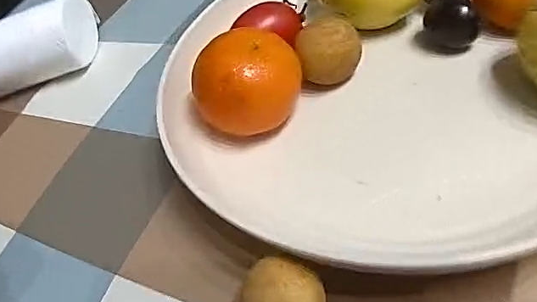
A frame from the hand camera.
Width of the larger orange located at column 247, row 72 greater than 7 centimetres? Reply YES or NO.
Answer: NO
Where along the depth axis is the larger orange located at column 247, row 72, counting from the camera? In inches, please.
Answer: approximately 7.2 inches
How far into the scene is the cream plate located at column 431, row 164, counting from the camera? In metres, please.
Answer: approximately 0.181 metres
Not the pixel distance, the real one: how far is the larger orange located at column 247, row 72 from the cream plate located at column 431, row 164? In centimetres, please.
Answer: approximately 7.3 centimetres
